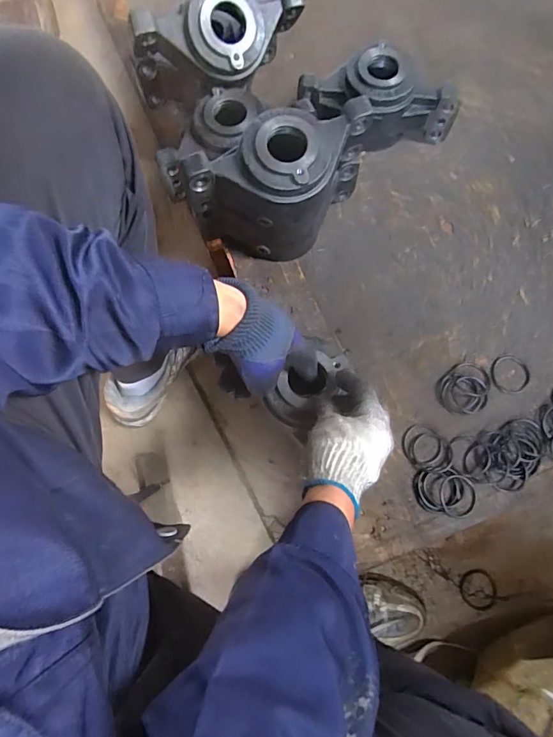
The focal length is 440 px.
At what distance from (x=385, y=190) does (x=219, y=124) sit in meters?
0.269

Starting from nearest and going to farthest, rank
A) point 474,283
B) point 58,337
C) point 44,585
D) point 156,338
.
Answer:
1. point 44,585
2. point 58,337
3. point 156,338
4. point 474,283

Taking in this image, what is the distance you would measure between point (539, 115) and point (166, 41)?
23.33 inches

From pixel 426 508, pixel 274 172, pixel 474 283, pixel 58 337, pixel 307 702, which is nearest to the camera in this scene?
pixel 307 702

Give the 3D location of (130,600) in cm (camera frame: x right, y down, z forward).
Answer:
(-8.9, 14.1, 26.5)

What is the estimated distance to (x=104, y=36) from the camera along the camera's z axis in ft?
3.063

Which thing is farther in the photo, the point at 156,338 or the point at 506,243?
the point at 506,243

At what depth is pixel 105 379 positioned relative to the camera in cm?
63.2

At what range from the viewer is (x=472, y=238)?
65.9 cm

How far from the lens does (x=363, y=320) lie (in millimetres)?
630

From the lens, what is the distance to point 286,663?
0.783 feet

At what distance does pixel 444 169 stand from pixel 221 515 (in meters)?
0.647

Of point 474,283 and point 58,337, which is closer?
point 58,337

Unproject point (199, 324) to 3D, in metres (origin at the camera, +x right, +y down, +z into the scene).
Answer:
(-0.057, -0.033, 0.324)

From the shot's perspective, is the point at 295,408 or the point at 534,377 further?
the point at 534,377

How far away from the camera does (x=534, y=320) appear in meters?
0.627

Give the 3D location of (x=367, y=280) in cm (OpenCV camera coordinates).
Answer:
(13.5, -13.1, 64.4)

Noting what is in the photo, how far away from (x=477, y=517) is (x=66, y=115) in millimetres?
601

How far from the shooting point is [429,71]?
764 mm

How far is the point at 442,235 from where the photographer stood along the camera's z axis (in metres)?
0.656

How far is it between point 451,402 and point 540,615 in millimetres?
345

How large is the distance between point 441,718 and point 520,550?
18.92 inches

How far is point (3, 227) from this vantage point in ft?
0.868
